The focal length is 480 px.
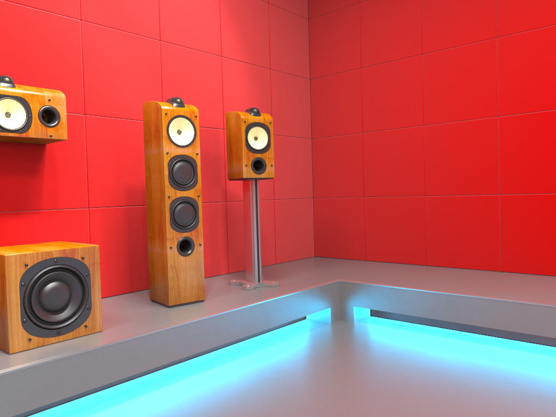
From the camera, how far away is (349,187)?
3.85 meters

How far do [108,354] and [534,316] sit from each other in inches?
74.8

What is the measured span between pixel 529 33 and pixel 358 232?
69.9 inches

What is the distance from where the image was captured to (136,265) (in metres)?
2.81

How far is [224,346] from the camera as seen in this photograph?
8.32 feet

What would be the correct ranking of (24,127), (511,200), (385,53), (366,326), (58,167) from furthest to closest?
(385,53) > (511,200) > (366,326) > (58,167) > (24,127)

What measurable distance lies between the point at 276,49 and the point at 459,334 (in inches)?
95.9

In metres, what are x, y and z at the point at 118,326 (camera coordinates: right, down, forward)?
(-0.69, 0.51, 2.07)

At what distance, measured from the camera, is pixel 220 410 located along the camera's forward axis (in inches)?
70.6

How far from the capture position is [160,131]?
2.36 m

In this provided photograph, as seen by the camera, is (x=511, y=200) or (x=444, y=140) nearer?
(x=511, y=200)

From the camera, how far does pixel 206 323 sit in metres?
2.18

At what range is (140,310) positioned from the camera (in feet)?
7.71

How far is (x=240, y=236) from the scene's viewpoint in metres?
3.44

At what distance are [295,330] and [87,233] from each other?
1283mm

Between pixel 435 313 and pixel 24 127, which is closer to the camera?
pixel 24 127

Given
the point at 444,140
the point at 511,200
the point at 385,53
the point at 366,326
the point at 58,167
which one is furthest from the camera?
the point at 385,53

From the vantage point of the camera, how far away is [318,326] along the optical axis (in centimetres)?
288

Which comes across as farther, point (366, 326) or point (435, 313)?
point (366, 326)

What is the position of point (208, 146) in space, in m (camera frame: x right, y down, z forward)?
(-0.46, -0.41, 3.22)

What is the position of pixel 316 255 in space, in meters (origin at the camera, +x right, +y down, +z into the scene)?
(0.33, 0.40, 4.09)

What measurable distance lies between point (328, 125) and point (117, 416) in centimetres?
281

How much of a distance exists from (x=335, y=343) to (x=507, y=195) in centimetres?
150
